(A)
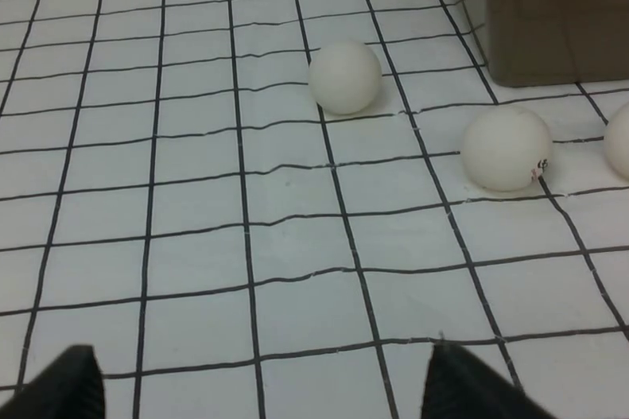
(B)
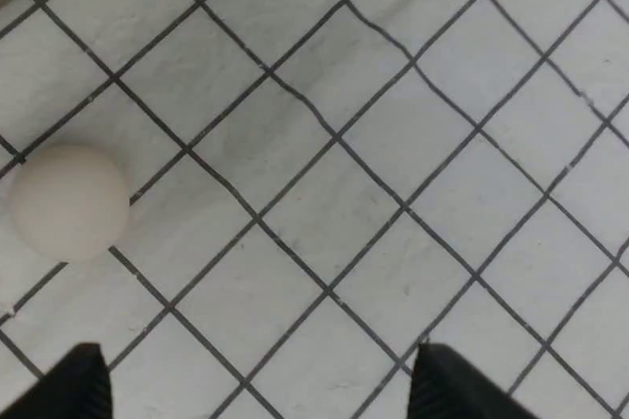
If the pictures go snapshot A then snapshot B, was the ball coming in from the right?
yes
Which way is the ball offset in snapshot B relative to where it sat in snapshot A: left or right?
left
